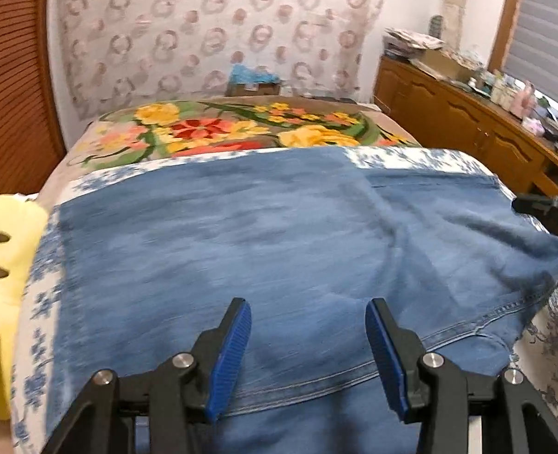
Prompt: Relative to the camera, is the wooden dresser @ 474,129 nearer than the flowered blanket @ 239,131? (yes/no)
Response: No.

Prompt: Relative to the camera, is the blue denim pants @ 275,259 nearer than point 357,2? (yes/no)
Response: Yes.

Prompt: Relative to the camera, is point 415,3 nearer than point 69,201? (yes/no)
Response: No.

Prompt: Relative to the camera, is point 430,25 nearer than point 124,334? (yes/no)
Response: No.

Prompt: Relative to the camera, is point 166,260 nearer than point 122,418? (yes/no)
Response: No.

